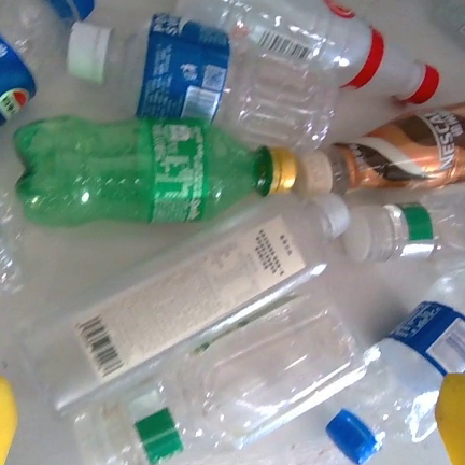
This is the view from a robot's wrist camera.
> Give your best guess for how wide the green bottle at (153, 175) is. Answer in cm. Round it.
Something like 6 centimeters.
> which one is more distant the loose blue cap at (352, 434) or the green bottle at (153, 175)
The loose blue cap is the farther one.
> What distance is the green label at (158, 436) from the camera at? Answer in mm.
Roughly 212 millimeters from the viewpoint.
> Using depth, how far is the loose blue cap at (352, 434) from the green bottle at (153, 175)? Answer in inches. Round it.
Roughly 8 inches.
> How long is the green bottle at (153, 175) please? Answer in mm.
140 millimeters end to end.
